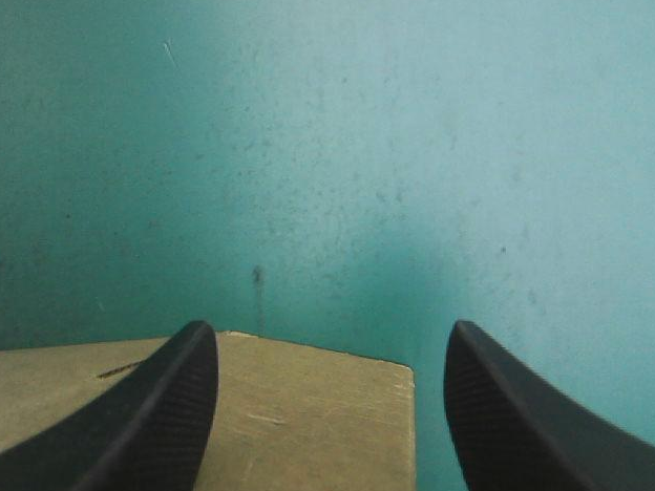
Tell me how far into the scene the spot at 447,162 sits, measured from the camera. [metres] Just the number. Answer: 0.275
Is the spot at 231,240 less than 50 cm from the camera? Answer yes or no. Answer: yes
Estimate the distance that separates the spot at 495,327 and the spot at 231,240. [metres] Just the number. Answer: 0.150
